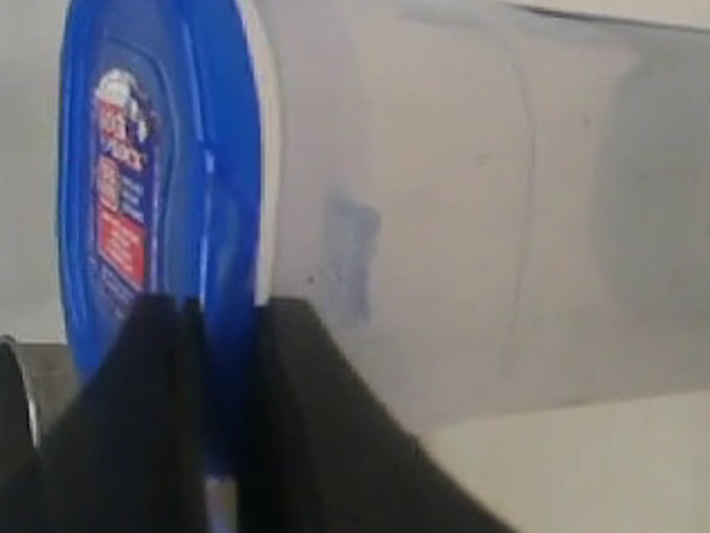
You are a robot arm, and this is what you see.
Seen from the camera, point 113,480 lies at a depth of 7.9 centimetres.
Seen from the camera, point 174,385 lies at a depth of 9.4 centimetres.
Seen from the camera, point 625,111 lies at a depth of 17.2 centimetres.
